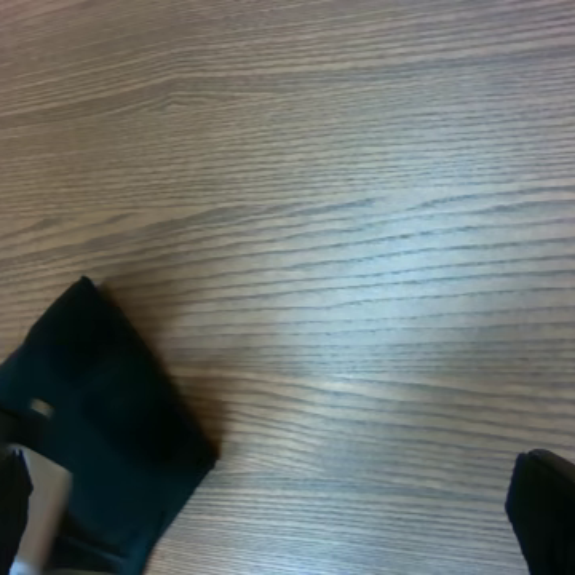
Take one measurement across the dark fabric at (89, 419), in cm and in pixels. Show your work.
Real size ≈ 18.6 cm
Opposite edges: (30, 330), (163, 529)
Apparent size = √((163 − 30)² + (529 − 330)²) = 239 px
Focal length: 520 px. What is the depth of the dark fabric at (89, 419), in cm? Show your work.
Distance = focal length × real size ÷ apparent size = 520 × 18.6 ÷ 239 = 40.5 cm
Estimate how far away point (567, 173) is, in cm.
31.1
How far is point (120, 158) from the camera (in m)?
0.41
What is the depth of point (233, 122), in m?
0.38
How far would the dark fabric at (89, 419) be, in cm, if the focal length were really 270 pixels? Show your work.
Distance = focal length × real size ÷ apparent size = 270 × 18.6 ÷ 239 = 21.0 cm
